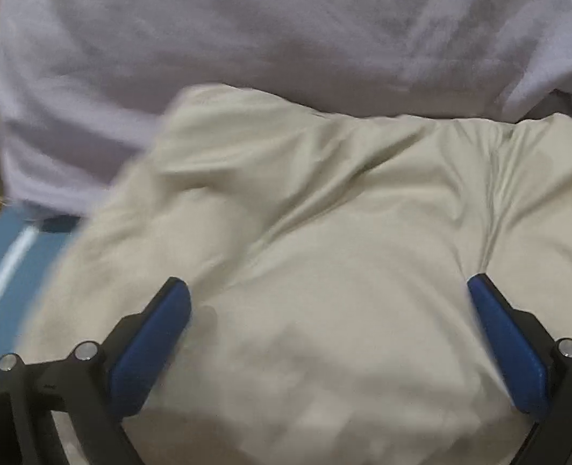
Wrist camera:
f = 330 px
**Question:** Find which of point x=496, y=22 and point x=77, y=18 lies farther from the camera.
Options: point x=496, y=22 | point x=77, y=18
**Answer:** point x=77, y=18

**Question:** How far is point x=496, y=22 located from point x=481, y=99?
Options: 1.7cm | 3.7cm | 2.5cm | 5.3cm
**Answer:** 5.3cm

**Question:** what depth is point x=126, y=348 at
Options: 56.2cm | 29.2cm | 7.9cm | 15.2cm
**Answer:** 7.9cm

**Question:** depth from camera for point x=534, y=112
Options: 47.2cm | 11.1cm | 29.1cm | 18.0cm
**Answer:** 18.0cm

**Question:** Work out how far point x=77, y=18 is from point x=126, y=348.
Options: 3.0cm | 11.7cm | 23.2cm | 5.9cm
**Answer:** 23.2cm

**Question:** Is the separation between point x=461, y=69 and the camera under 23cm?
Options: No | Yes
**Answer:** Yes

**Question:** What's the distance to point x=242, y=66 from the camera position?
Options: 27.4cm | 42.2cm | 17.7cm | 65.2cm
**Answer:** 17.7cm

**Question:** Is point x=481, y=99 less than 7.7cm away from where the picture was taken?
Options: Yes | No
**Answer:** No

